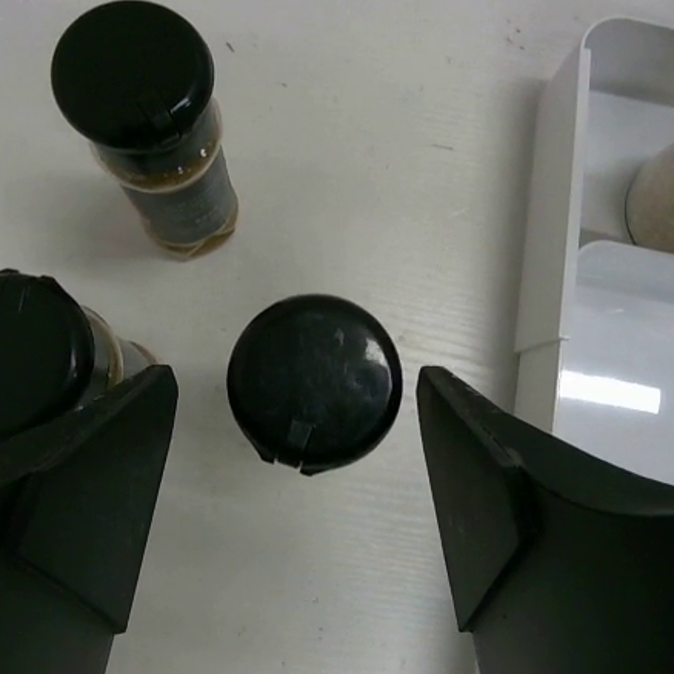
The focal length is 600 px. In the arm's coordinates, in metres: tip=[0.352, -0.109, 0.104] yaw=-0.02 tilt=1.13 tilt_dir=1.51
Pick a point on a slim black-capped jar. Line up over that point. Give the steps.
Slim black-capped jar: at (131, 65)
Where the gripper would land: (294, 380)
Gap right in the picture ≈ -0.043 m
Gap up in the picture ≈ 0.076 m
Picture right, in the arm's axes = (cos(yaw), sin(yaw)) = (cos(-0.02), sin(-0.02)) = (1.000, -0.020)
Picture up, in the arm's axes = (-sin(yaw), cos(yaw)) = (0.020, 1.000)
Move = gap right * picture right + gap up * picture up = -0.043 * (1.000, -0.020) + 0.076 * (0.020, 1.000) = (-0.041, 0.077) m
Goal = tip + move = (0.352, -0.109) + (-0.041, 0.077) = (0.311, -0.032) m
Length of the move = sqrt((-0.041)^2 + 0.077^2) = 0.087 m
Lined up before the move (within 0.02 m)? 0.087 >= 0.02, so no
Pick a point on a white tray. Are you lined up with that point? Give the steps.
White tray: at (665, 362)
Where the gripper would land: (294, 380)
Gap right in the picture ≈ 0.159 m
Gap up in the picture ≈ 0.019 m
Picture right, in the arm's axes = (cos(yaw), sin(yaw)) = (cos(-0.02), sin(-0.02)) = (1.000, -0.020)
Picture up, in the arm's axes = (-sin(yaw), cos(yaw)) = (0.020, 1.000)
Move = gap right * picture right + gap up * picture up = 0.159 * (1.000, -0.020) + 0.019 * (0.020, 1.000) = (0.159, 0.016) m
Goal = tip + move = (0.352, -0.109) + (0.159, 0.016) = (0.511, -0.093) m
Length of the move = sqrt(0.159^2 + 0.016^2) = 0.160 m
Lined up (within 0.02 m)? 0.160 >= 0.02, so no
